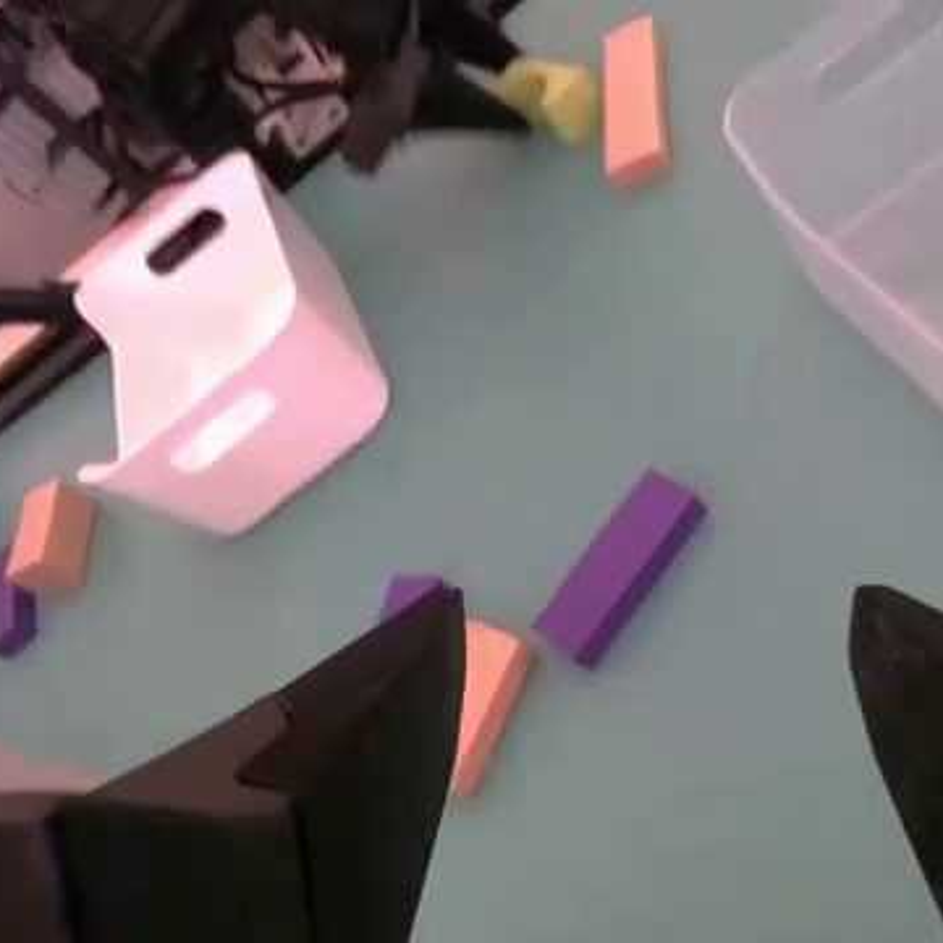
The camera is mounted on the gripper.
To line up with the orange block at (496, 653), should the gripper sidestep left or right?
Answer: Left
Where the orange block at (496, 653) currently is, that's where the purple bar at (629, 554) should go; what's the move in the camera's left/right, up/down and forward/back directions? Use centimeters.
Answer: 4.8 centimetres to the left; 3.7 centimetres down; 1.0 centimetres forward
